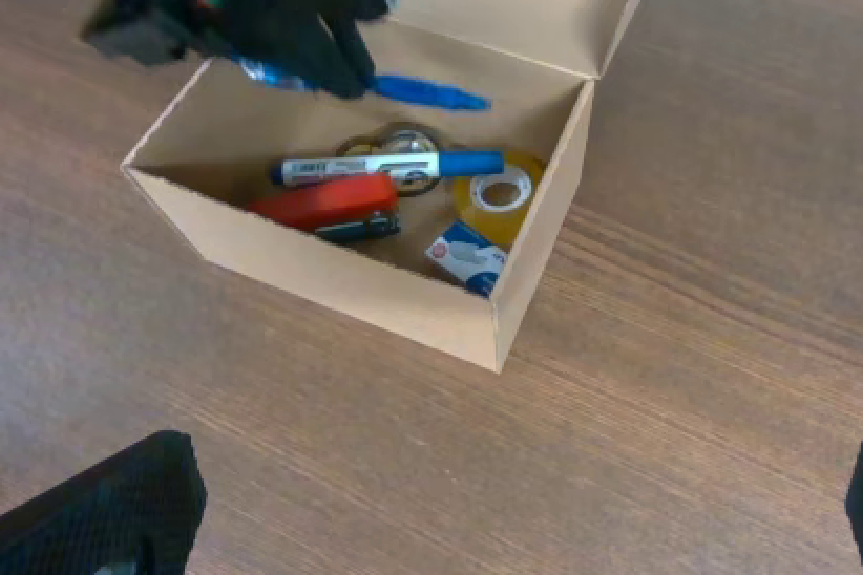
Is the tape roll near (494, 198) left or right of the gripper, and by how much? (Unit: cm) left: 2.2 cm
Is the blue-capped marker near (410, 166) left or right of the gripper, and by how much? (Unit: cm) left: 7.1 cm
Question for the scene: gripper goes 43 cm ahead in its facing direction — is the tape roll near (494, 198) still beyond it? Write 1 for yes and 0 for no. 0
So how far away from us is the blue-capped marker near (410, 166) in this picture? (Unit: cm) 40.3 cm
